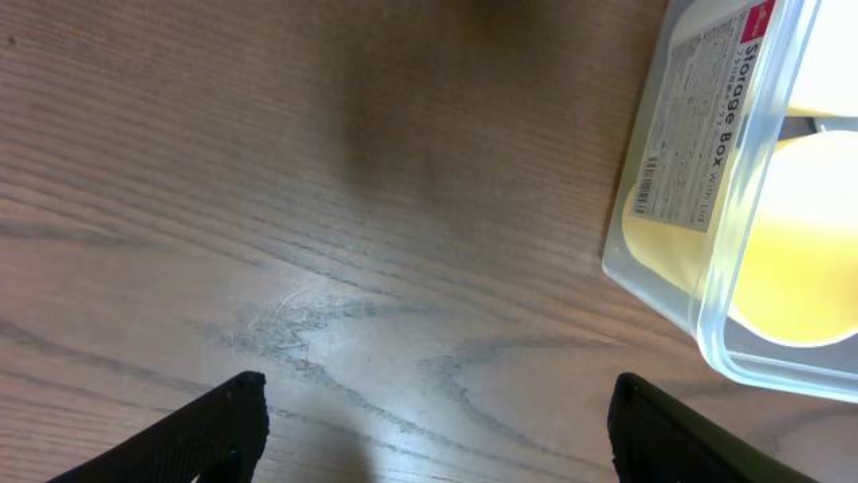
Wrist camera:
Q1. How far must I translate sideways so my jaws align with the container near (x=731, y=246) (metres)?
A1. 0.093 m right

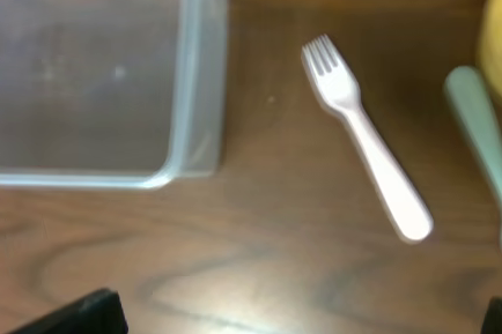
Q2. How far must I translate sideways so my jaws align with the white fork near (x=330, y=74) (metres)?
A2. 0.023 m right

